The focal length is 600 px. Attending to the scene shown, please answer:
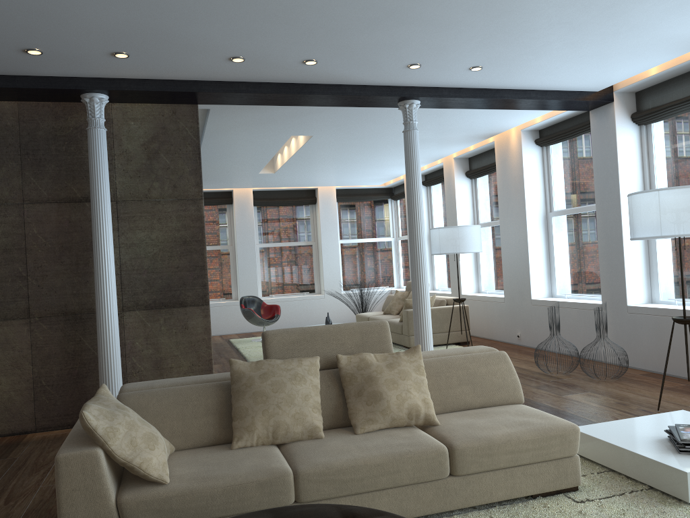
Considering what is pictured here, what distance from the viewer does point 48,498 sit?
3.62 meters

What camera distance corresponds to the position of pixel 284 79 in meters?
5.37

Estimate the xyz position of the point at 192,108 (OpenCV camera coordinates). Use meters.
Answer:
(-1.45, -1.43, 5.66)

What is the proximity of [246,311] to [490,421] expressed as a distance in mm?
7747

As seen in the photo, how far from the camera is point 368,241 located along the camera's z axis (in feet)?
44.6

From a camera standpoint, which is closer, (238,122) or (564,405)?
(564,405)

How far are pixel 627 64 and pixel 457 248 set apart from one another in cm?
315

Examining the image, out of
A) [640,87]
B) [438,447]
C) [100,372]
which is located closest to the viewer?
[438,447]

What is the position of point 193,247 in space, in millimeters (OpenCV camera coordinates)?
(-1424, -111, 5626)

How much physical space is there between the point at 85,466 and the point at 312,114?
4901mm

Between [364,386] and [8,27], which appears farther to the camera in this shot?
[8,27]

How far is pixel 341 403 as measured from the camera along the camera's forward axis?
339 cm

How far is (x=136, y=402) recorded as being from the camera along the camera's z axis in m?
3.16

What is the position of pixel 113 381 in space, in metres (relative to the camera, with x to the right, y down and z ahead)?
(-1.98, 1.05, 5.11)

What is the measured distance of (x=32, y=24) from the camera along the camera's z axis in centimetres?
392

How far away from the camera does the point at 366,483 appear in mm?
2838

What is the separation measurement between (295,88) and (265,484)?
150 inches

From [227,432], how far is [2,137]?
3677 millimetres

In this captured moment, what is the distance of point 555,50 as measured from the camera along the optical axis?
5048 millimetres

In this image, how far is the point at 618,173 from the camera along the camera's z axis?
255 inches

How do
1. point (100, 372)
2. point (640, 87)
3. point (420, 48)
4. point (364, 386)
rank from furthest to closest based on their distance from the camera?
point (640, 87)
point (100, 372)
point (420, 48)
point (364, 386)

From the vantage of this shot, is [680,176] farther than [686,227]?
Yes

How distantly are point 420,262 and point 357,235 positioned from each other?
25.2 feet
